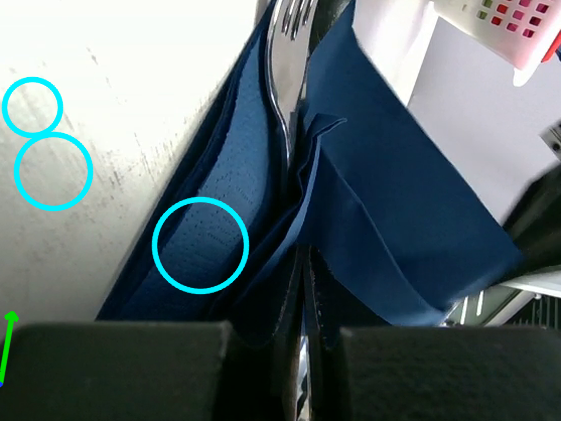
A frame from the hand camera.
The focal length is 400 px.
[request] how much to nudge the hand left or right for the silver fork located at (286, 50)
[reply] Left: 0.3 cm
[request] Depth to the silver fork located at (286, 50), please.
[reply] About 9.3 cm
